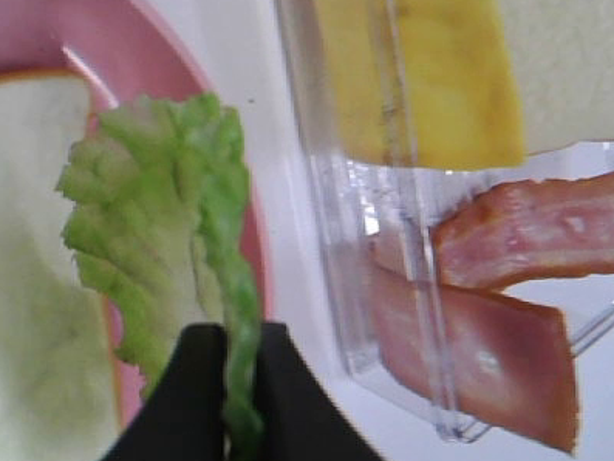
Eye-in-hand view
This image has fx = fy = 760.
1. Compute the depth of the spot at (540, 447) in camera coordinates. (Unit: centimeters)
40.2cm
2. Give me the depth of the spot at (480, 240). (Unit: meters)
0.343m
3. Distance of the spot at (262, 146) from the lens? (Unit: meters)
0.257m
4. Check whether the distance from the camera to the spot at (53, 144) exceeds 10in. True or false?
false
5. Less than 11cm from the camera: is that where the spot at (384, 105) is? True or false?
false
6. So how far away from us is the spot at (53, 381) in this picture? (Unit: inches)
7.2in
